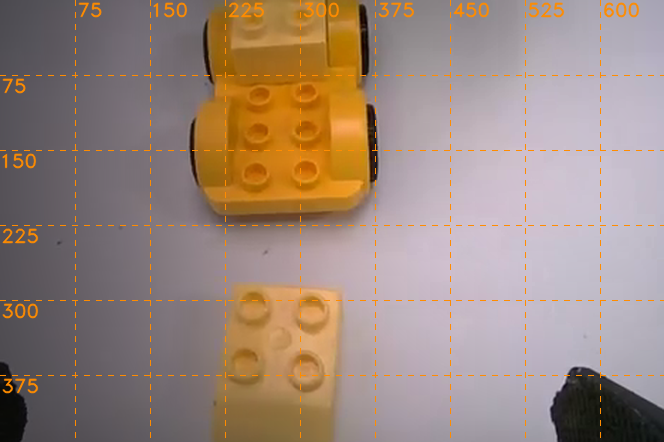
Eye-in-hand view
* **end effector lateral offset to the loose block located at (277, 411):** left by 0.2 cm
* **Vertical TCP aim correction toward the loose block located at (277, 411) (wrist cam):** down
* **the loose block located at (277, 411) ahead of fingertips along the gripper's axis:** 3.5 cm
